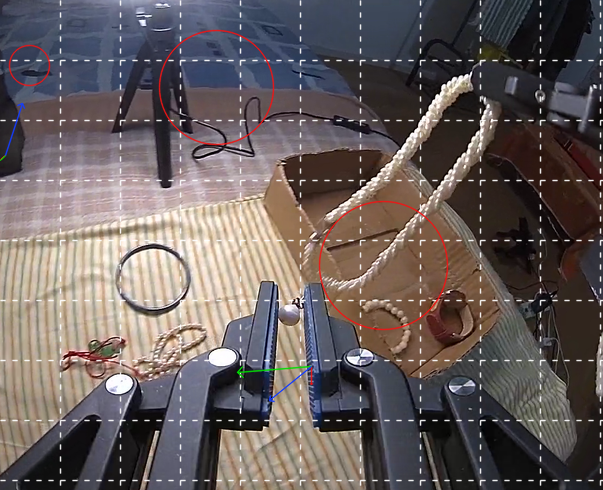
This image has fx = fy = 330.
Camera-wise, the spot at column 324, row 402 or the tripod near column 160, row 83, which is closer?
spot at column 324, row 402
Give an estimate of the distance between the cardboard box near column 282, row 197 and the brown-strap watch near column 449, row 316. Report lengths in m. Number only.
0.234
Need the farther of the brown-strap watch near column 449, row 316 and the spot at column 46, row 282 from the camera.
brown-strap watch near column 449, row 316
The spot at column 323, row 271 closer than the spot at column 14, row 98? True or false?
True
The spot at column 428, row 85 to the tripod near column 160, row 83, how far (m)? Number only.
2.058
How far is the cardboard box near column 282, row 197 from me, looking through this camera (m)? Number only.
0.327
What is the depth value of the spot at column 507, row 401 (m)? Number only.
0.309
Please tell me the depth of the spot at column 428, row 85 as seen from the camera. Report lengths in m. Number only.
1.884
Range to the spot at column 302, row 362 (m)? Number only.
0.280
